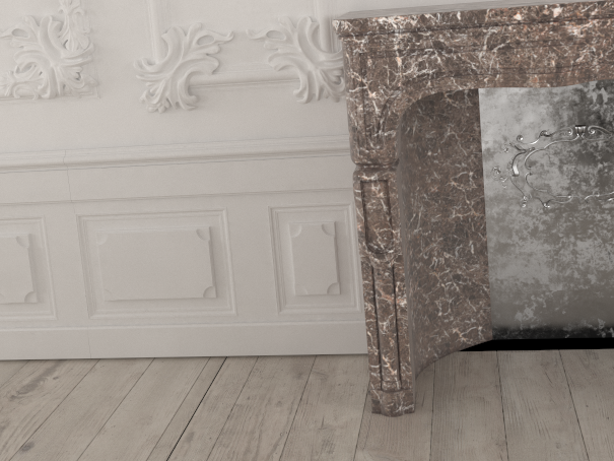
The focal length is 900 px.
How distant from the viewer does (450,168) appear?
10.3ft

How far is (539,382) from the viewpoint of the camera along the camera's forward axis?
302 cm

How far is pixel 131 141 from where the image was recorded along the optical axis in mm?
3272

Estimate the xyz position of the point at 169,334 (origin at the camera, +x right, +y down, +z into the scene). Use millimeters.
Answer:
(-510, 381, 3440)

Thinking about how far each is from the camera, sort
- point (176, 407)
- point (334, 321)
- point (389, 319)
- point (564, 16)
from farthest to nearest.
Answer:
point (334, 321) → point (176, 407) → point (389, 319) → point (564, 16)

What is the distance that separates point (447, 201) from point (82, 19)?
145 cm

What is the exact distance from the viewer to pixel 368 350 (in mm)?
2880

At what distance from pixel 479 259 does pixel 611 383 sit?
61 centimetres

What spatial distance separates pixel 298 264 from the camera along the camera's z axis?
3.28 meters

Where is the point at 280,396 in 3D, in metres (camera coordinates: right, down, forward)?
(-0.09, 0.55, 3.10)

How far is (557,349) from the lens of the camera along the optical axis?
3.25m

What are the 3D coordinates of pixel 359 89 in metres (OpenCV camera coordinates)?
(0.16, -0.41, 2.61)

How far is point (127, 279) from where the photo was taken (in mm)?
3408

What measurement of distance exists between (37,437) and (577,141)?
2.05m

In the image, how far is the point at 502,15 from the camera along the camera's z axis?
8.12 ft

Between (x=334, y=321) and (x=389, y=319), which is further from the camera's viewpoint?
(x=334, y=321)

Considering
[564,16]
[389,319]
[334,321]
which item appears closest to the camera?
[564,16]

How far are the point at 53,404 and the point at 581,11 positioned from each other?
7.09 feet

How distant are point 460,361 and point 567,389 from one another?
0.40 meters

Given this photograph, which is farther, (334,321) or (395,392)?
(334,321)

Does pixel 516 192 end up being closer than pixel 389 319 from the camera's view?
No

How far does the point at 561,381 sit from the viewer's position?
3013mm

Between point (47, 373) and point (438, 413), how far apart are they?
1487 millimetres
